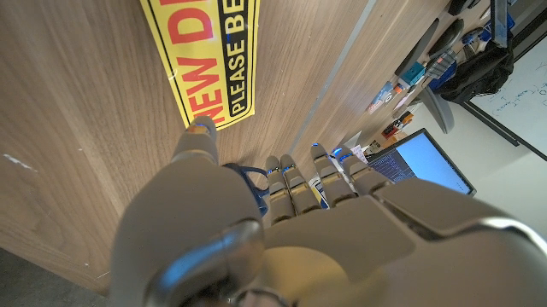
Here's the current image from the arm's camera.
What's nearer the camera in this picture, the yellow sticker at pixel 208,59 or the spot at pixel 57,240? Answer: the yellow sticker at pixel 208,59
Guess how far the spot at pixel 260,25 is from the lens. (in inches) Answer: 7.9in
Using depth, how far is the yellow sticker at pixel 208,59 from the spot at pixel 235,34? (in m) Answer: 0.035m
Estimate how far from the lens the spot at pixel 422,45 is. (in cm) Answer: 52.1cm
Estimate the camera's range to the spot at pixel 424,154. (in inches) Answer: 36.1in
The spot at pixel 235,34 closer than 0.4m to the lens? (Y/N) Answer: Y
